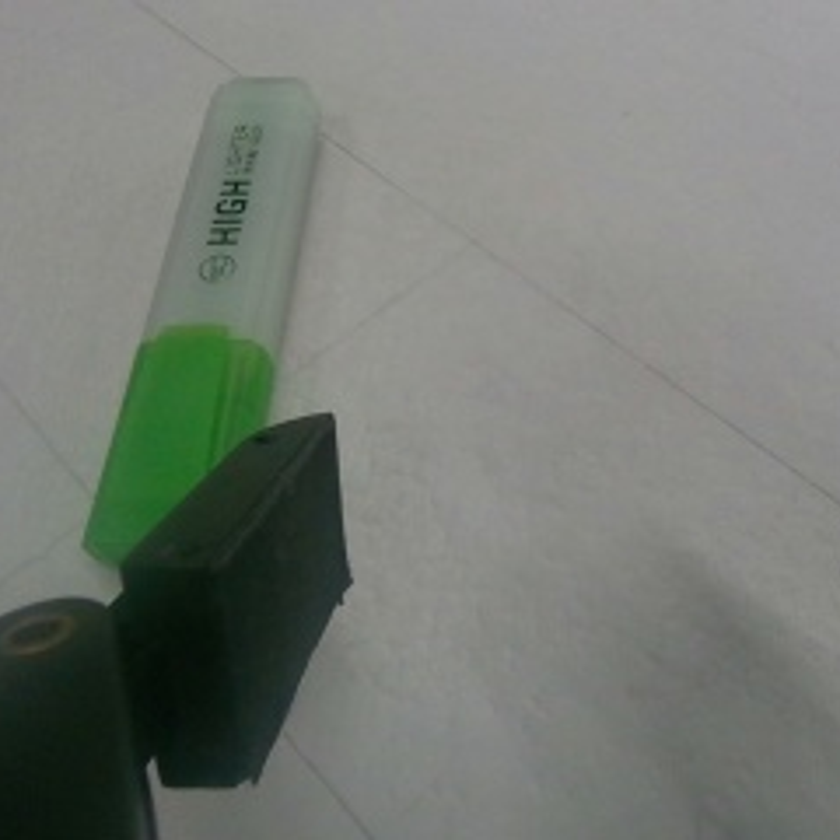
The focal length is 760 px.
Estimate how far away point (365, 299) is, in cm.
16.2
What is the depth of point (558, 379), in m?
0.15
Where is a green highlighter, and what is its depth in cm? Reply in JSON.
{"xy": [197, 397], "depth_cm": 13.1}
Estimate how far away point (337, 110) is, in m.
0.20
